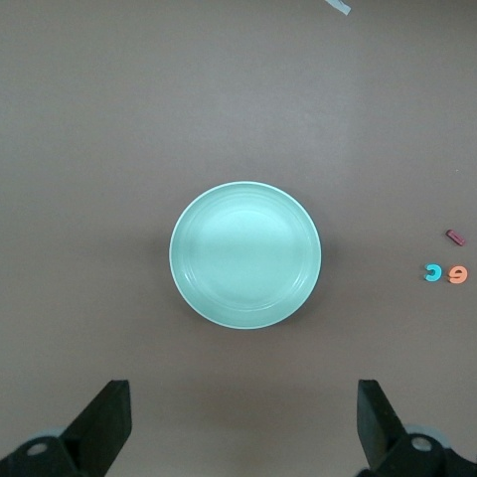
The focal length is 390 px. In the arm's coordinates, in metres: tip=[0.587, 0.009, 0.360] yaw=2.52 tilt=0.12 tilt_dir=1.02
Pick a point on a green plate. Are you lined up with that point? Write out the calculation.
Green plate: at (244, 248)
Spot straight below the gripper: (259, 234)
Error right in the image ≈ -0.020 m
Error up in the image ≈ -0.020 m
Image right, in the arm's axes = (cos(yaw), sin(yaw)) = (cos(2.52), sin(2.52)) = (-0.813, 0.582)
Image up, in the arm's axes = (-sin(yaw), cos(yaw)) = (-0.582, -0.813)
Move = error right × image right + error up × image up = -0.020 × (-0.813, 0.582) + (-0.020) × (-0.582, -0.813) = (0.028, 0.005) m
New position = tip + move = (0.587, 0.009) + (0.028, 0.005) = (0.615, 0.014) m
Length of the move = √(0.028² + 0.005²) = 0.028 m
Lined up (within 0.02 m)? 0.028 ≥ 0.02, so no
